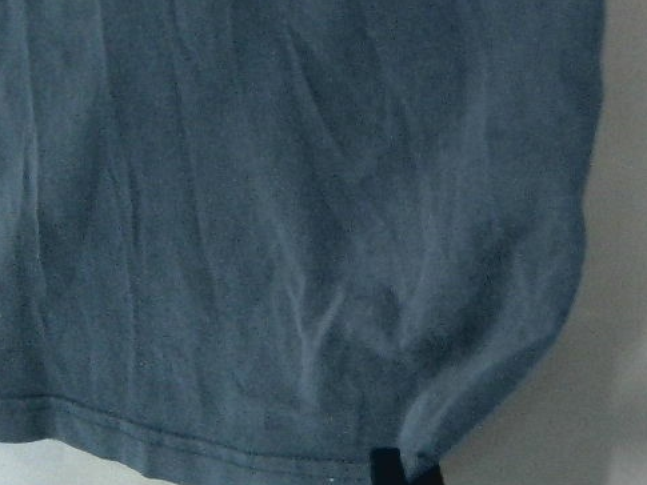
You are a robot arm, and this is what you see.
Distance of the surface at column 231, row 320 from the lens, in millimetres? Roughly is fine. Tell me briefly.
Looks like 211 millimeters.
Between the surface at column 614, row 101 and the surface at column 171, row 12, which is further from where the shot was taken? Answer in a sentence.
The surface at column 171, row 12, it's more distant.
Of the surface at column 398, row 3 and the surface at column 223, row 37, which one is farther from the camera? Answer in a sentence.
That would be the surface at column 223, row 37.
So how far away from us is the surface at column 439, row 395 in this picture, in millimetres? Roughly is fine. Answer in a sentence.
It's 173 millimeters away.
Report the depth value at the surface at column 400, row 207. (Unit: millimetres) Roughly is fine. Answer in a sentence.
It's 177 millimeters away.
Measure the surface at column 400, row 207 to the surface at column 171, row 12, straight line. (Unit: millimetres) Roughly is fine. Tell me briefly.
96 millimeters
